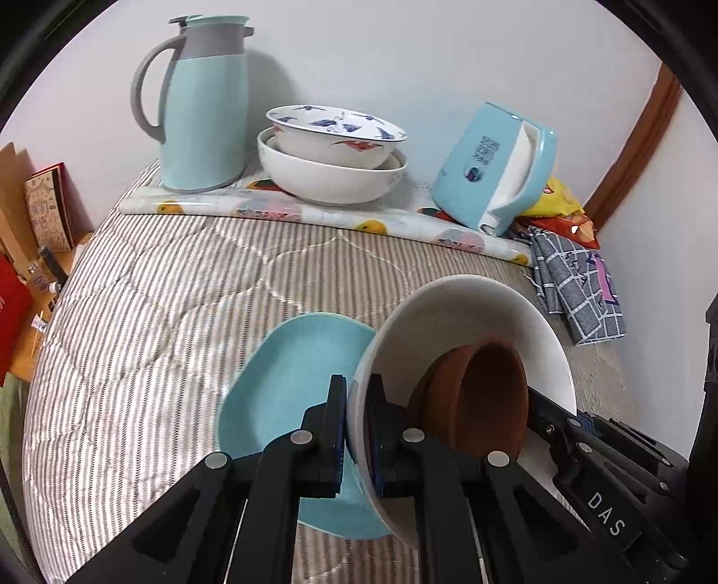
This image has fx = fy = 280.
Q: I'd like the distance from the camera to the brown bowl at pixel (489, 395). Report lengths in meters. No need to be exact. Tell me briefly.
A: The brown bowl at pixel (489, 395) sits about 0.12 metres away.
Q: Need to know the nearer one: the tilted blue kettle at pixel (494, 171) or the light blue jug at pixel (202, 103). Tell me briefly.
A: The light blue jug is the nearer one.
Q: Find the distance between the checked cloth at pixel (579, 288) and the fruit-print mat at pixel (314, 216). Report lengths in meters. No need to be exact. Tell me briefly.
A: approx 0.38 metres
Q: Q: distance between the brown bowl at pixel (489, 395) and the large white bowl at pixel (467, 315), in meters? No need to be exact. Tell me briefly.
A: Looks like 0.04 metres.
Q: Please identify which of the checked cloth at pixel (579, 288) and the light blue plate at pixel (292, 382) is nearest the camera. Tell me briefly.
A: The light blue plate is in front.
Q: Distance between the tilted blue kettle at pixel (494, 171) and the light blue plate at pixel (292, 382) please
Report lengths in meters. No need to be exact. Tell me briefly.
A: That's roughly 0.36 metres.
